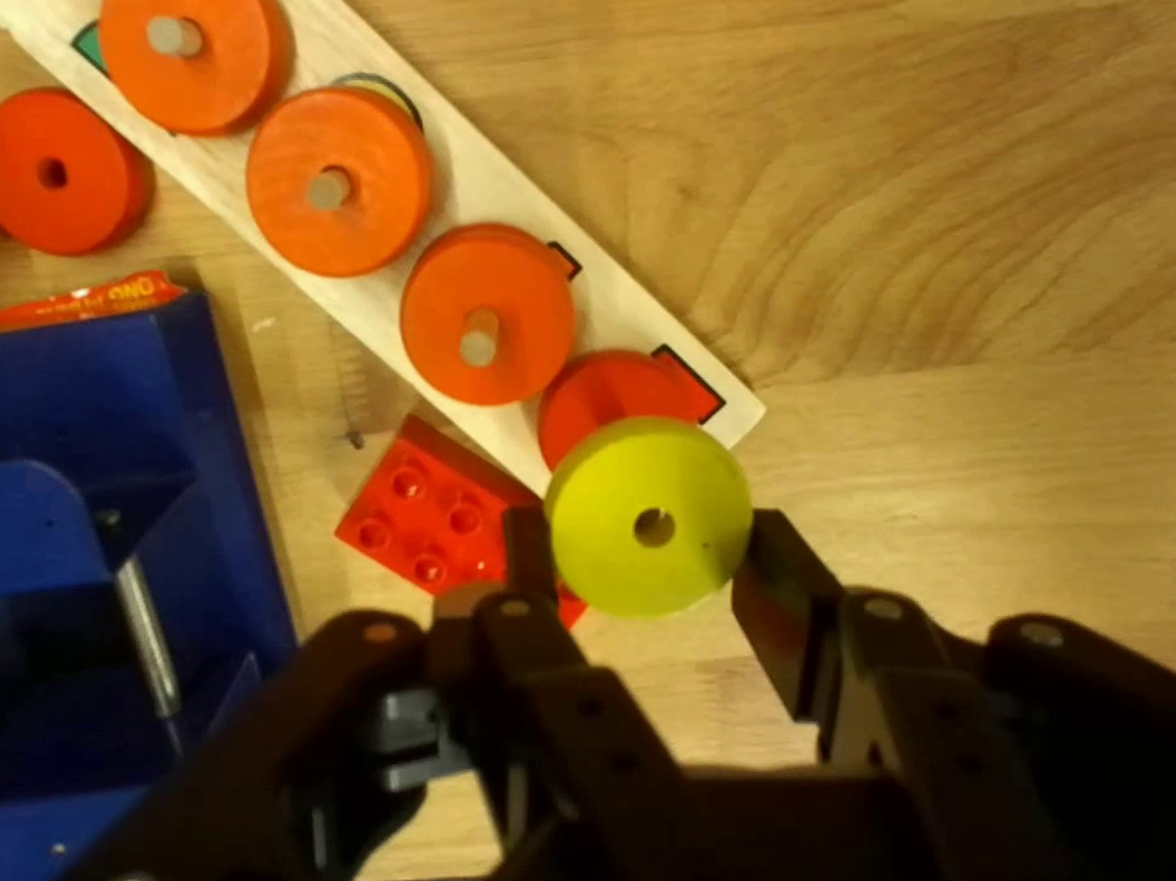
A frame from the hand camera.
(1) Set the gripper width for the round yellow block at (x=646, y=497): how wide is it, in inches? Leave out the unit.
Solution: 1.4
